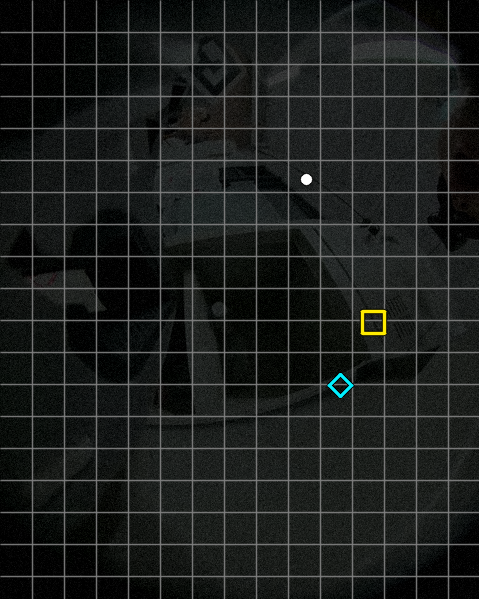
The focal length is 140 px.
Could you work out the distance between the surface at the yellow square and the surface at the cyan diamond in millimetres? 100 mm
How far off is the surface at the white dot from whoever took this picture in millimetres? 1593 mm
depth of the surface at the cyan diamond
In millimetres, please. 120 mm
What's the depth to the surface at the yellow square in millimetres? 151 mm
